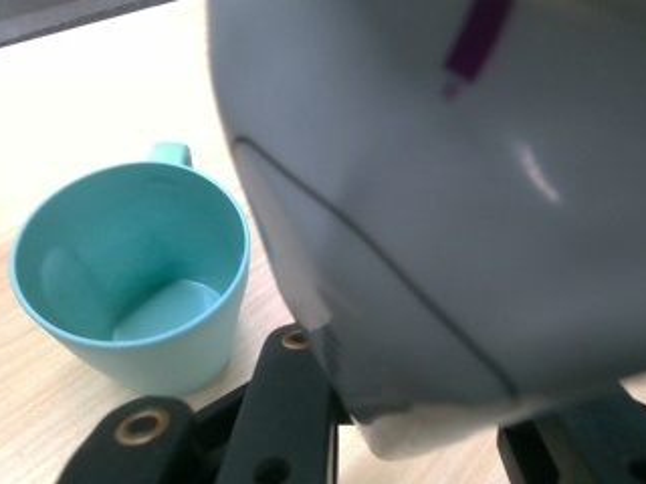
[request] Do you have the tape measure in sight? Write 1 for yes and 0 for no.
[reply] 0
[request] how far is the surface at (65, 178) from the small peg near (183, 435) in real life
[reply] The camera can't see the small peg from here.
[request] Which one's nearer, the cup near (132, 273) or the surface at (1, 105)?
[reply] the cup near (132, 273)
